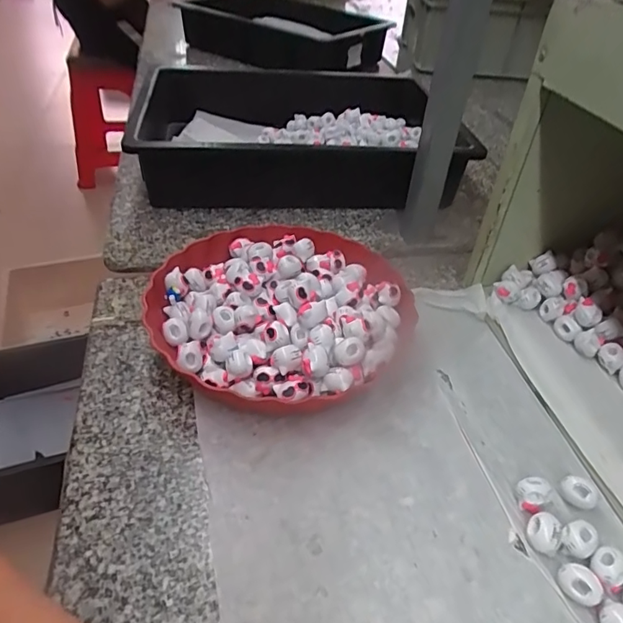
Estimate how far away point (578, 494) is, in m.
0.357
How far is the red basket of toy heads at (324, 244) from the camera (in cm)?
47.8
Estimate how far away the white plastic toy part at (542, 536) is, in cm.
34.2
